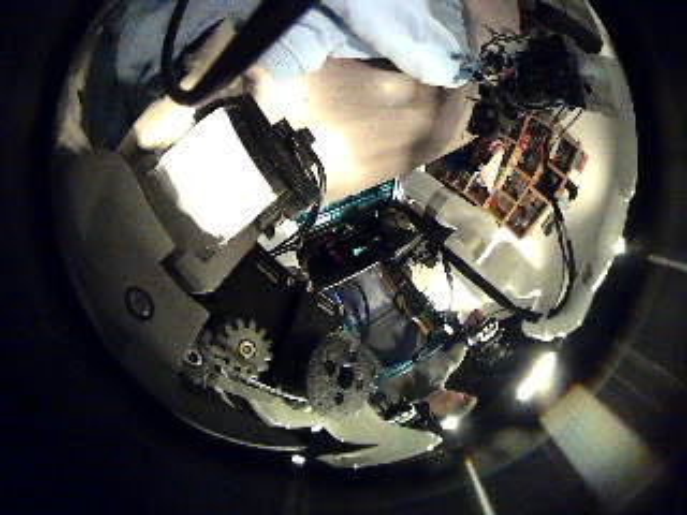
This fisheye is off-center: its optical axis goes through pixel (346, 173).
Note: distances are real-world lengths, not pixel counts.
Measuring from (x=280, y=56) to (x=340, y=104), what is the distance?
0.313 ft

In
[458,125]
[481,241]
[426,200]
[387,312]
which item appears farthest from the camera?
[387,312]

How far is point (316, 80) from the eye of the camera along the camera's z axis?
0.170m

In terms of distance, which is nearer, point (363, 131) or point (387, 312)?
point (363, 131)

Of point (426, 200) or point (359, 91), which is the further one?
point (426, 200)

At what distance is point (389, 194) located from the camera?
0.540 meters

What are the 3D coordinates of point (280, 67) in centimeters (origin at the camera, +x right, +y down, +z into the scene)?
(-6.3, -10.2, 13.2)

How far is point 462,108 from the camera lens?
1.098 feet

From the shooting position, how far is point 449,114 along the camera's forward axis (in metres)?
0.322

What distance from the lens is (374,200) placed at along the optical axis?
516mm

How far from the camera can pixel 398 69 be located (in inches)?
8.14

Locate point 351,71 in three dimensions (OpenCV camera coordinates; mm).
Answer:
(6, -127, 181)

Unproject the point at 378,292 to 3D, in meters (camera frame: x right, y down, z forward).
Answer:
(0.161, 0.586, 0.676)

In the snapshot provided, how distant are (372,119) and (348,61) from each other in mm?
91

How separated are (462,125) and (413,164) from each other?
0.202m

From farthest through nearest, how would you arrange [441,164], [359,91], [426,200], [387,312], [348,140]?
[441,164] > [387,312] > [426,200] > [348,140] > [359,91]

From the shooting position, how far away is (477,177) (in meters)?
1.297

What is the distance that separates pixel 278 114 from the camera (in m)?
0.172

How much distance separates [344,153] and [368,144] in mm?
43

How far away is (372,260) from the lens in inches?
16.57

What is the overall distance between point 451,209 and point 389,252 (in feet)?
0.683
